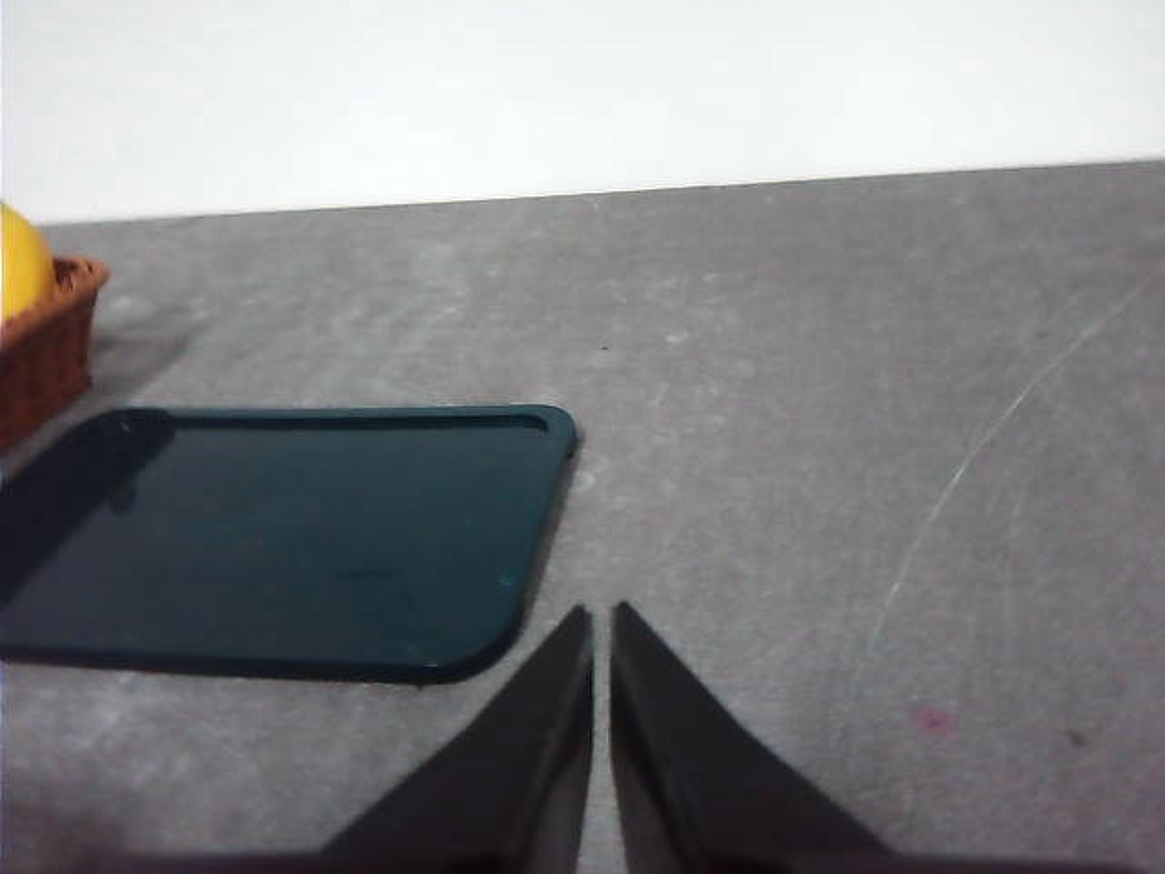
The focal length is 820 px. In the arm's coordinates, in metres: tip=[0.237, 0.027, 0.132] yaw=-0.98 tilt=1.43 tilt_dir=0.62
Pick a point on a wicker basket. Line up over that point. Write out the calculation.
Wicker basket: at (46, 337)
Going straight down, the gripper lands: below the picture
Offset right in the picture ~ -0.302 m
Offset up in the picture ~ 0.311 m
Picture right, in the arm's axes = (cos(yaw), sin(yaw)) = (cos(-0.98), sin(-0.98)) = (0.557, -0.830)
Picture up, in the arm's axes = (-sin(yaw), cos(yaw)) = (0.830, 0.557)
Move = offset right * picture right + offset up * picture up = -0.302 * (0.557, -0.830) + 0.311 * (0.830, 0.557) = (0.090, 0.424) m
Target = tip + move = (0.237, 0.027) + (0.090, 0.424) = (0.327, 0.451) m
Distance to move = sqrt(0.090**2 + 0.424**2) = 0.433 m
Lined up to begin with (within 0.02 m)? 0.433 >= 0.02, so no
